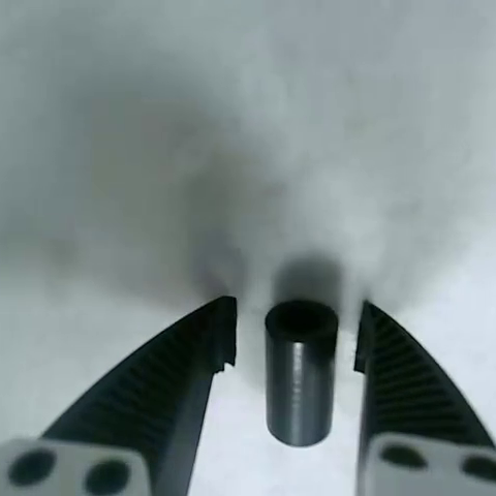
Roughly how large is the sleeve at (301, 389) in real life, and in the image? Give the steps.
Physical size: about 4.3 cm
Edge pixels: (301, 300), (301, 446)
Apparent size = 446 - 300 = 146 px
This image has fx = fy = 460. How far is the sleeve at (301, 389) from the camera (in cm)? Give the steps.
Distance = focal length * physical size / apparent size = 460 * 4.3 / 146 = 13.5 cm
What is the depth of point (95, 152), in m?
0.130
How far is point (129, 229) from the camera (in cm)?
13.9
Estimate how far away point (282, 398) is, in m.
0.132
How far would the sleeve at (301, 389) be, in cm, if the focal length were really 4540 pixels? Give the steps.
Distance = focal length * physical size / apparent size = 4540 * 4.3 / 146 = 133.7 cm
